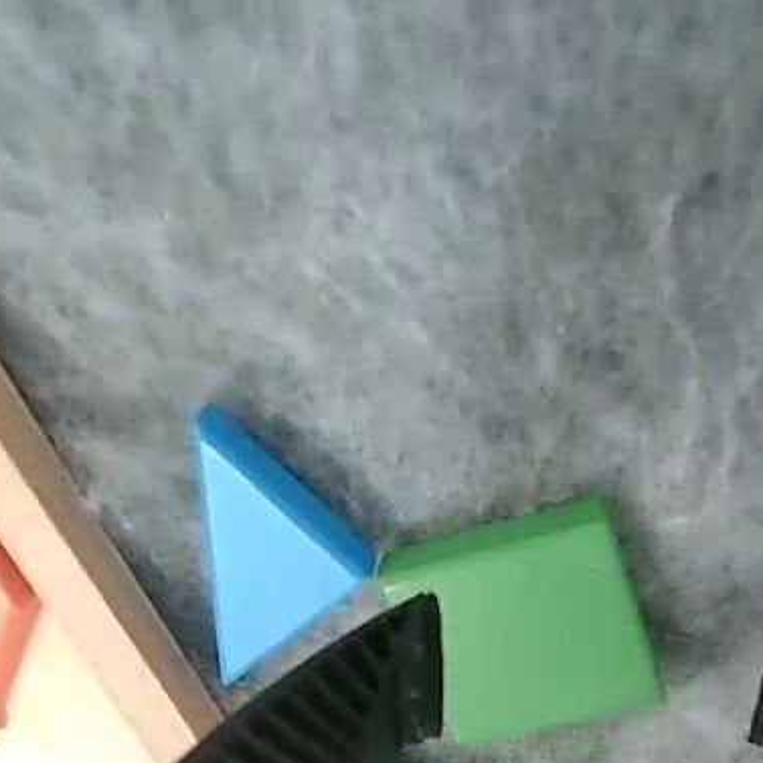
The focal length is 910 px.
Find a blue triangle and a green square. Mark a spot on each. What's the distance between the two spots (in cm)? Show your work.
Blue triangle: at (286, 559), depth: about 14.1 cm
Green square: at (543, 630), depth: about 14.5 cm
Offset in the image plane: about 4.1 cm
Depth offset = 14.5 - 14.1 = 0.4 cm
Straight-line distance = sqrt(offset in the image plane^2 + depth offset^2) = sqrt(4.1^2 + 0.4^2) = 4.1 cm
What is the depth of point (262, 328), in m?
0.13
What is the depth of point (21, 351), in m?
0.14
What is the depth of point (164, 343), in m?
0.13
